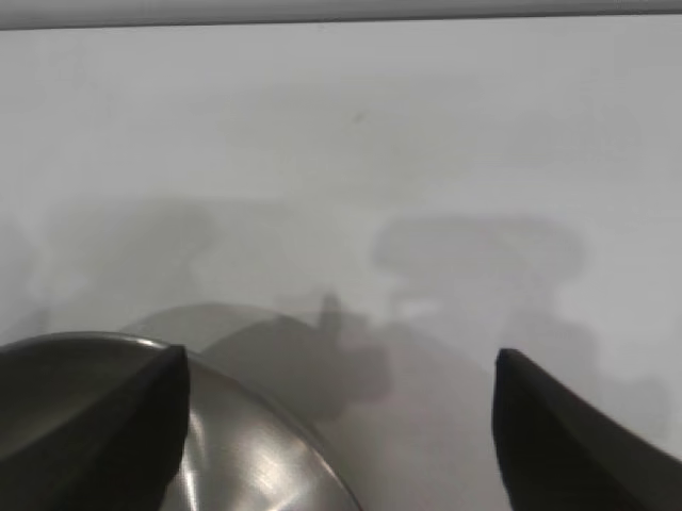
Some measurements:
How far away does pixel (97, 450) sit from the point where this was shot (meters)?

I'd say 0.080 meters.

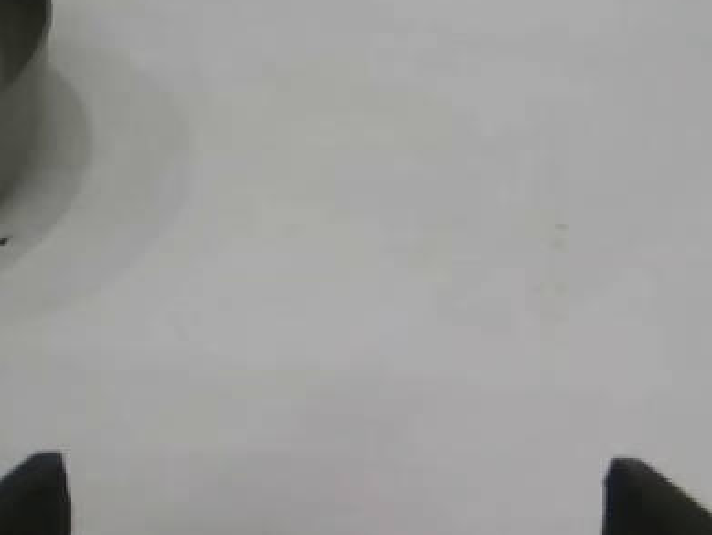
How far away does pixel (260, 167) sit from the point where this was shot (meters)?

I'd say 0.484 meters.

